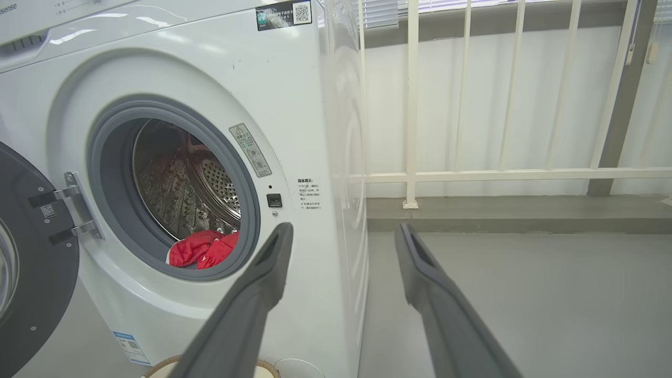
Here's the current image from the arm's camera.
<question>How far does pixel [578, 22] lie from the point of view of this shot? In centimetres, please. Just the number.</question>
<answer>93.9</answer>
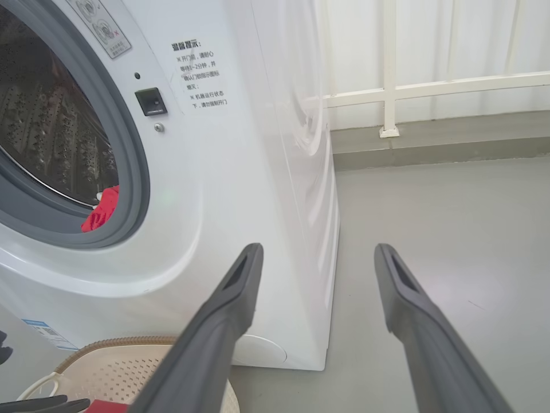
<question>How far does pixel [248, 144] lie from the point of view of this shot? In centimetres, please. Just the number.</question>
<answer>25.0</answer>
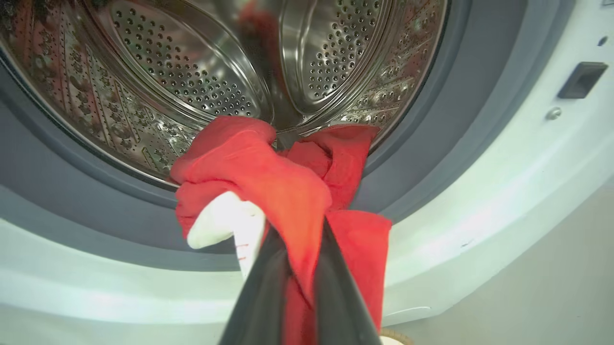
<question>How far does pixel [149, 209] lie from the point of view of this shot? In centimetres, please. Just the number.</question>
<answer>21.2</answer>
